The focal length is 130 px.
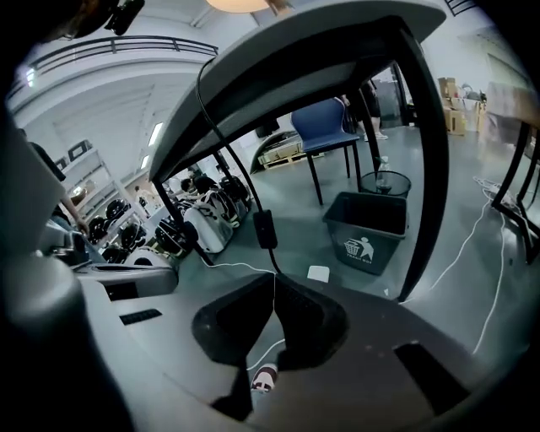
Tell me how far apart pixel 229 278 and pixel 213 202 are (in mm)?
601

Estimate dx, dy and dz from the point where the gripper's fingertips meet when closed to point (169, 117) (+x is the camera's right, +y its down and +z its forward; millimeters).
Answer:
(-205, -245, 74)

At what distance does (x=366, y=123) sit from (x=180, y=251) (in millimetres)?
1759

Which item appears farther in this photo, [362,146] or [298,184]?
[362,146]

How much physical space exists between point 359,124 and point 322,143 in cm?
184.7

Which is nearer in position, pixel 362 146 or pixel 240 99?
pixel 240 99

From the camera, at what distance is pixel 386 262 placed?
33.7 centimetres

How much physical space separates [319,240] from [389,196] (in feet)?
1.410

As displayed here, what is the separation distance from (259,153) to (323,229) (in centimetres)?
217.9

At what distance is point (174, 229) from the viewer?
3.633ft

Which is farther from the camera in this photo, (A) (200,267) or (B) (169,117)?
(A) (200,267)

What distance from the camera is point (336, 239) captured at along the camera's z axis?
446 millimetres

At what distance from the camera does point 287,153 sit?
2.125 m

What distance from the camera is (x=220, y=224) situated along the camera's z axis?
976 mm

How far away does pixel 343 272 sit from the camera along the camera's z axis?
0.497 metres

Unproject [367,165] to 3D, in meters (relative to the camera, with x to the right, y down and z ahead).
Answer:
(0.996, -0.493, 1.139)

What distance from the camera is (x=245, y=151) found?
10.344ft

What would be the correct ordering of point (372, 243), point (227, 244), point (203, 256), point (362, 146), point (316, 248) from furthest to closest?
point (362, 146) → point (227, 244) → point (203, 256) → point (316, 248) → point (372, 243)

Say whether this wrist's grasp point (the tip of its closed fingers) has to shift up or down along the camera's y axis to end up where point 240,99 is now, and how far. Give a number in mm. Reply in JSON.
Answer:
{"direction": "up", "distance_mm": 257}

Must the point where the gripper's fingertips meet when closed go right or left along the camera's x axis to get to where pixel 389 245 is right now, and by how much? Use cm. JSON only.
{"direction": "right", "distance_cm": 34.2}

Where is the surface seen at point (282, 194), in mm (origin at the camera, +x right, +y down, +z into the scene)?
(91, -187, 1343)

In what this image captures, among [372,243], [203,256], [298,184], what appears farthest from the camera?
[298,184]

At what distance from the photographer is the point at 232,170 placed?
3.768 meters

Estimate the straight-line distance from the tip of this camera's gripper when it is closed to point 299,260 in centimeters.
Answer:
59.9

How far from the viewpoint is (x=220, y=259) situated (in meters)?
0.915

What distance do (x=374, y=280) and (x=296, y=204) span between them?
783 mm

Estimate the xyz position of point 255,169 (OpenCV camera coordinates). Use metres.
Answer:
(-0.399, -0.928, 2.668)
